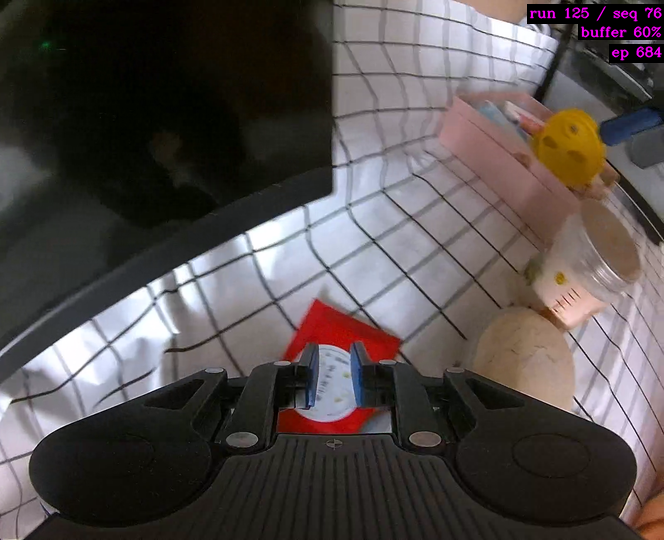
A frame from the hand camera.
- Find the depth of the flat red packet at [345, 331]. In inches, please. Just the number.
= 8.0
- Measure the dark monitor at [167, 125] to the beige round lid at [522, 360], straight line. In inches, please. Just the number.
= 7.9
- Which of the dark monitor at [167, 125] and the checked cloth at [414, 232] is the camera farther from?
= checked cloth
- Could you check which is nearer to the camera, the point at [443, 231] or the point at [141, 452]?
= point at [141, 452]
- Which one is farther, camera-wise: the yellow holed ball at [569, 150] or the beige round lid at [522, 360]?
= yellow holed ball
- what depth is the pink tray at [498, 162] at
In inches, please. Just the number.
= 10.8
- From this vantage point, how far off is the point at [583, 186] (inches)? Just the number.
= 10.3
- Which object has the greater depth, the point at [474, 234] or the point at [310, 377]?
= point at [474, 234]
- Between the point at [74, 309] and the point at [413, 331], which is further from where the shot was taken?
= point at [413, 331]
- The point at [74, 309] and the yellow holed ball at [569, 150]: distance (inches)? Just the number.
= 17.5
